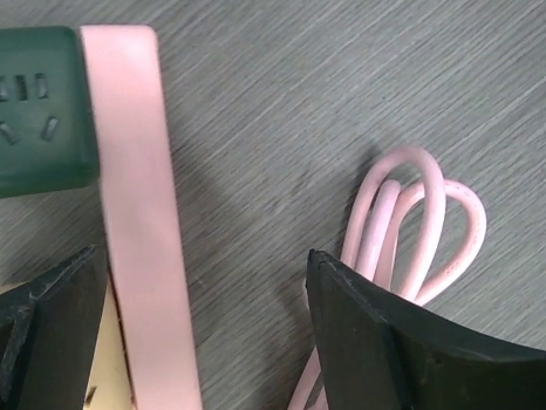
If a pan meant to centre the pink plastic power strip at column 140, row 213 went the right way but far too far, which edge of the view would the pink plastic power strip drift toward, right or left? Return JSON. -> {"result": "right"}
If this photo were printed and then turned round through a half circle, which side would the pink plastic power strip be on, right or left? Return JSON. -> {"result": "right"}
